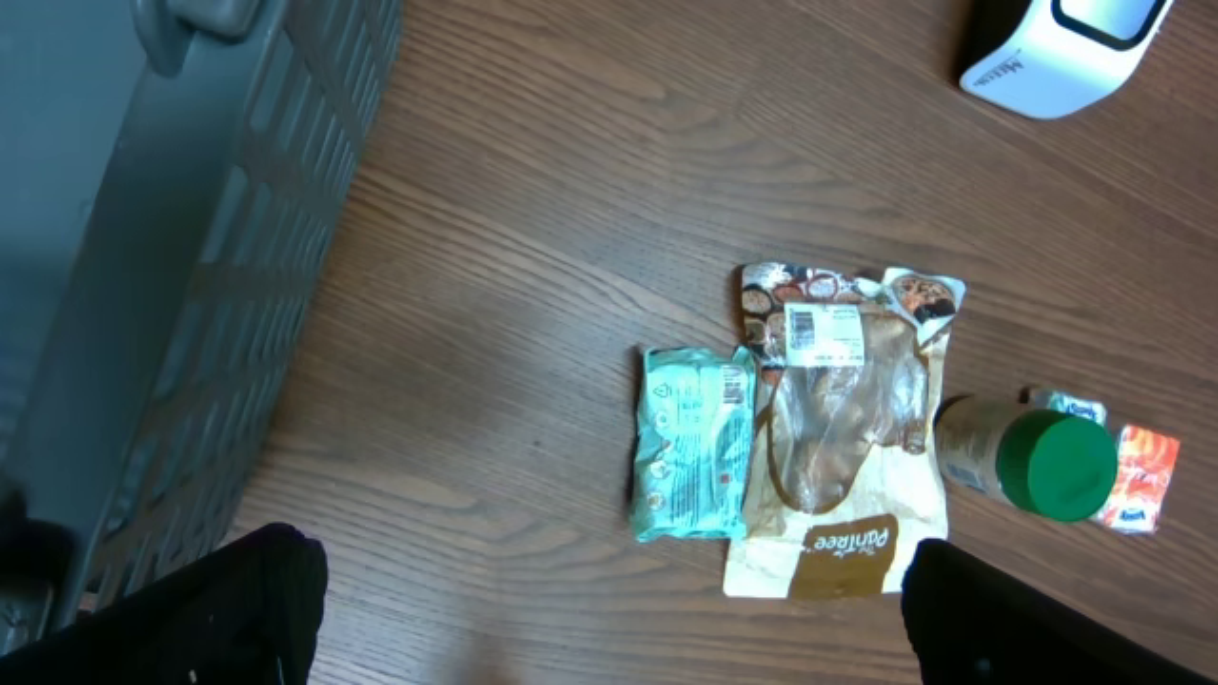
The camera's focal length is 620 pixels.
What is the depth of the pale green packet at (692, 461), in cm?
38.1
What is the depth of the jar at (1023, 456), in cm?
38.2
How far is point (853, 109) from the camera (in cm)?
41.8
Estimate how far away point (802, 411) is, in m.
0.39
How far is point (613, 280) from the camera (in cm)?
39.2
